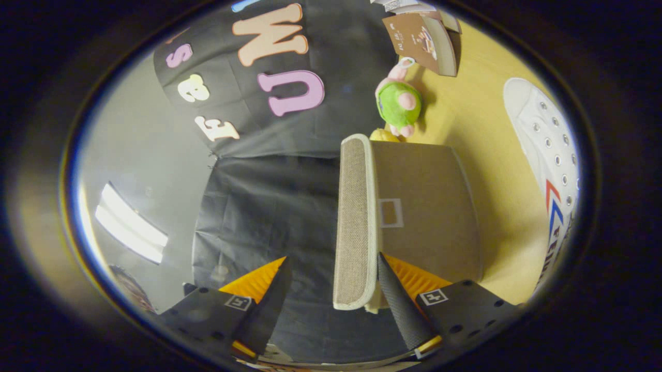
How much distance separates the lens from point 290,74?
58.6 cm

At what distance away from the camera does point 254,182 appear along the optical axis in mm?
1039

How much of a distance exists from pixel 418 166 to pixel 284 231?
782 millimetres

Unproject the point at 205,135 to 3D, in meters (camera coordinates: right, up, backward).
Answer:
(-1.072, 0.539, -1.015)

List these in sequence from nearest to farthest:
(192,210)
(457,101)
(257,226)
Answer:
(457,101) → (257,226) → (192,210)

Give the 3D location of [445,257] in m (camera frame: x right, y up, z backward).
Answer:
(0.128, -0.087, -0.155)

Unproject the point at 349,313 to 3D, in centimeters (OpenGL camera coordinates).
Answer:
(6.9, -65.4, -60.4)

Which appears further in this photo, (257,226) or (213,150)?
(213,150)

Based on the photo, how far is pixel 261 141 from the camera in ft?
3.46

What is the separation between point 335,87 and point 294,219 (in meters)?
0.80

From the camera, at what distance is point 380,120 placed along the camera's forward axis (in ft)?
2.59

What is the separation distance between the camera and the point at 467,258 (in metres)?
0.15

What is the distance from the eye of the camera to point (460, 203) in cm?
19.1

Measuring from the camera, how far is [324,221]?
0.86 metres

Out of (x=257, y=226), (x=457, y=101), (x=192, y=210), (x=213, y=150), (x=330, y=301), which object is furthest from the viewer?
(x=213, y=150)

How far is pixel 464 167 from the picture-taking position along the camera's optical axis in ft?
0.74

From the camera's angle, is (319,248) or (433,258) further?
(319,248)

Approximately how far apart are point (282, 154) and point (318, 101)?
1.818 feet

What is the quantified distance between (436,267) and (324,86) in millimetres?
860

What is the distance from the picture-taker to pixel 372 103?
0.71 m

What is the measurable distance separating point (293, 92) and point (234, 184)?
803 millimetres

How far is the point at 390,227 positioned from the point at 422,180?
0.09m
